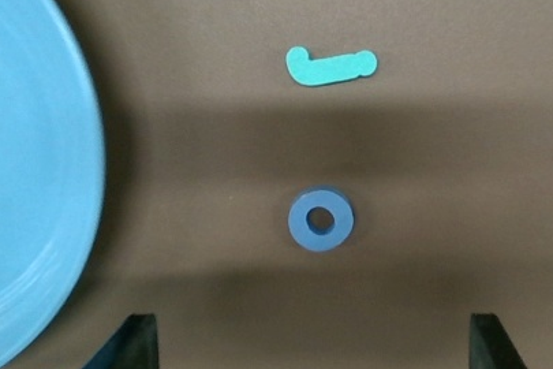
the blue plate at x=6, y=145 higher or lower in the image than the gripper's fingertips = higher
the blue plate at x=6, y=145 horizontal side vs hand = left
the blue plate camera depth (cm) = 19.7
